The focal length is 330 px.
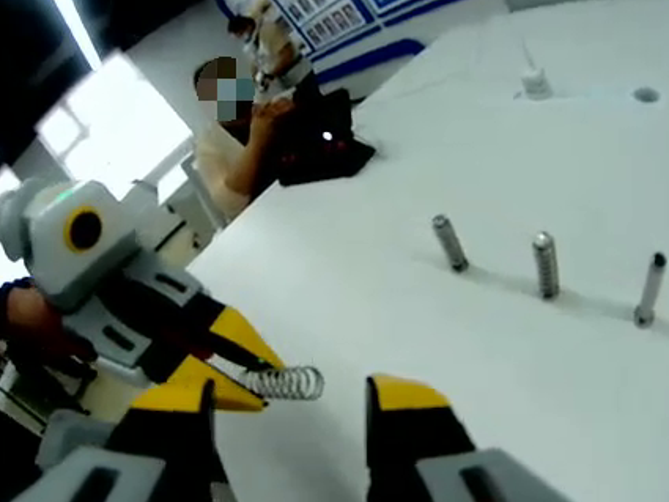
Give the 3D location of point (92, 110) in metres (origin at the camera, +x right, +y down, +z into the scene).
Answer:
(-3.039, -1.754, 3.077)

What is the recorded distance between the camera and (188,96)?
3.688 meters

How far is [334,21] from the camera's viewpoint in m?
2.614

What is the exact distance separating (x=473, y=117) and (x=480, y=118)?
17 millimetres

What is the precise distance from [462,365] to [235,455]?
0.209 meters

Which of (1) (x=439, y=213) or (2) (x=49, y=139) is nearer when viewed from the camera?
(1) (x=439, y=213)

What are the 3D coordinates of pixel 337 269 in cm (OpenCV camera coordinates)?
(0.4, 2.2, 37.6)

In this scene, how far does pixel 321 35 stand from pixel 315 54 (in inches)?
14.15

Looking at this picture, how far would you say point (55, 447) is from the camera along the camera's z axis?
16.0cm

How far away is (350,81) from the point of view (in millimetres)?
3272

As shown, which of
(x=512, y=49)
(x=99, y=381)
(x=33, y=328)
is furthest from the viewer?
(x=99, y=381)

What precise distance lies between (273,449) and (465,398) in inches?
6.28

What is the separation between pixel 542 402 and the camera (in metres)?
0.159

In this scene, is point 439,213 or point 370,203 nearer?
point 439,213

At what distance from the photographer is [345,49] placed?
287.5 cm

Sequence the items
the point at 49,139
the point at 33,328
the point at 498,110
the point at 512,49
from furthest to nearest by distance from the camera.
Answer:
the point at 49,139
the point at 512,49
the point at 498,110
the point at 33,328

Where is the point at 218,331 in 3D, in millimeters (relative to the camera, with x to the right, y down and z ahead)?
(-61, 44, 164)

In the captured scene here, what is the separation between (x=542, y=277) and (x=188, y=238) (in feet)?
12.889

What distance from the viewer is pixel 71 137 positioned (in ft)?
9.915

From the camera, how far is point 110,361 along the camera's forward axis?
5.52 inches

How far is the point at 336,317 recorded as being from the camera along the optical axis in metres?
0.323

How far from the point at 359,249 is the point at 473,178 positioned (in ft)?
0.508
